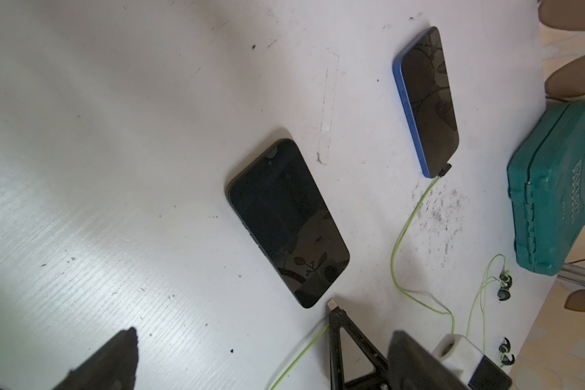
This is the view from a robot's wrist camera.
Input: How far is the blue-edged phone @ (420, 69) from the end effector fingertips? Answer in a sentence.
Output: The straight-line distance between the gripper tips and the blue-edged phone is 300 mm.
